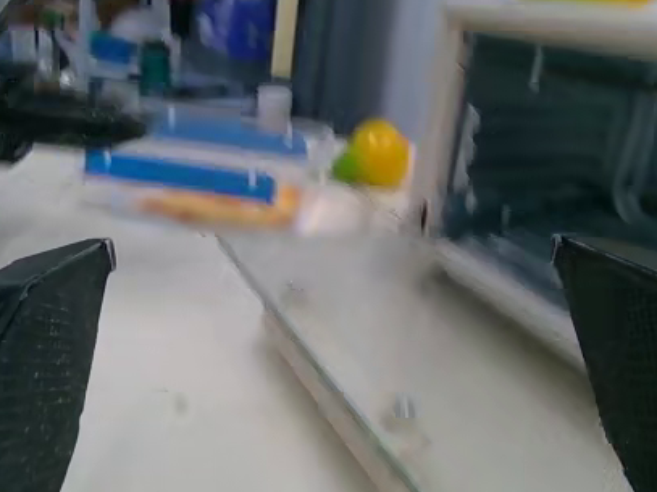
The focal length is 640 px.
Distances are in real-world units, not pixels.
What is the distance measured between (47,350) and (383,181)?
612mm

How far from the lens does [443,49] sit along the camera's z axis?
1.345ft

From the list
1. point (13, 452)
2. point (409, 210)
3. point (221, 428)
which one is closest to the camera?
point (13, 452)

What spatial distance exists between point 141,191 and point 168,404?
0.853 feet

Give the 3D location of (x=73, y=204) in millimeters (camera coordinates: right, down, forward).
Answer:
(-213, -35, 524)

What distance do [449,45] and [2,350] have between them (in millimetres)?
384

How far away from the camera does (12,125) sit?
36.0 centimetres

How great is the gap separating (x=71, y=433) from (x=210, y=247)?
397 mm

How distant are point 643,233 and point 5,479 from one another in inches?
19.58

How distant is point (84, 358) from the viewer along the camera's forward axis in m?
0.090

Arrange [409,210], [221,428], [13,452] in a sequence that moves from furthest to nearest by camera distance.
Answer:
[409,210] → [221,428] → [13,452]

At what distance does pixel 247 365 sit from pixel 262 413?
4.0 centimetres

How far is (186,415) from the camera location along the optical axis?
11.77 inches

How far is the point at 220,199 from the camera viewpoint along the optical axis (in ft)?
1.665

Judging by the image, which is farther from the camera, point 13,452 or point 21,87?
point 21,87

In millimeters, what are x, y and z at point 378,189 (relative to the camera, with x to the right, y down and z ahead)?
(53, -61, 683)

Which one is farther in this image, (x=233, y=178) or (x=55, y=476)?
(x=233, y=178)

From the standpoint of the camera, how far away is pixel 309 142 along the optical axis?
625mm

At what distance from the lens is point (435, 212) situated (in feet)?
1.425

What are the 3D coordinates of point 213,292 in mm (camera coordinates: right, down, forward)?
(-74, 30, 410)

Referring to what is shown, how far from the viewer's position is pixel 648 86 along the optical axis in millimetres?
330

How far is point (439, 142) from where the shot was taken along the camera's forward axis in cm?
42.1
